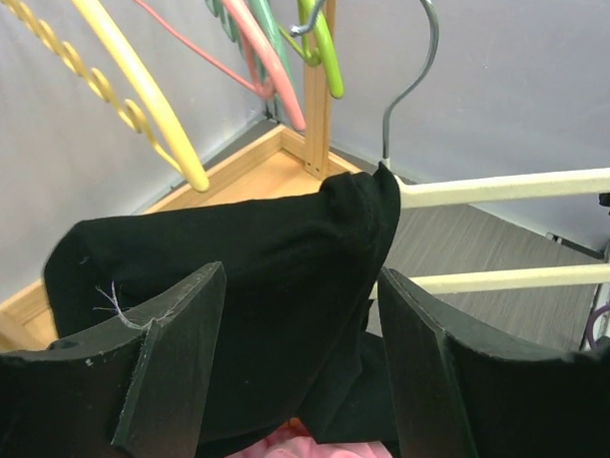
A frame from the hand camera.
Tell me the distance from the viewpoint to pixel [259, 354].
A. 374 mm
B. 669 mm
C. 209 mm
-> C.
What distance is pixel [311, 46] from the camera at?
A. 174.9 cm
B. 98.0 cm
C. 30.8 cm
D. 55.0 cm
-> C.
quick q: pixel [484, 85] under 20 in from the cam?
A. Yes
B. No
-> B.
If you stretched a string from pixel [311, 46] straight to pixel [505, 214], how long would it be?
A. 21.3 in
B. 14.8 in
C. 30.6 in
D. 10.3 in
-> A.
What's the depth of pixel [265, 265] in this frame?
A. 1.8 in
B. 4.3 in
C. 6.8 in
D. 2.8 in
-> C.
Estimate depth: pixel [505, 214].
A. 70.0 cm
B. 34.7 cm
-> A.
